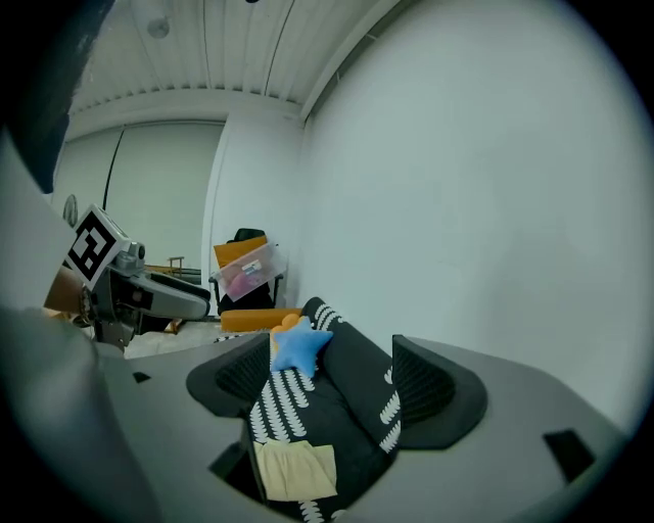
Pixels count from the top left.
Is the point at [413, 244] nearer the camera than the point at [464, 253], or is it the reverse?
The point at [464, 253].

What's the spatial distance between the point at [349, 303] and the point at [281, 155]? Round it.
~181 cm.

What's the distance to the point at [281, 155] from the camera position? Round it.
~158 cm.

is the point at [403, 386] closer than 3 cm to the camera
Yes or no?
No.

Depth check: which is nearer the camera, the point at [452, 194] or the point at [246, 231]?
The point at [452, 194].

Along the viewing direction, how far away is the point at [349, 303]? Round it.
~78 cm.

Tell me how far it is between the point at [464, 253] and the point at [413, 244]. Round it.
~17 cm.

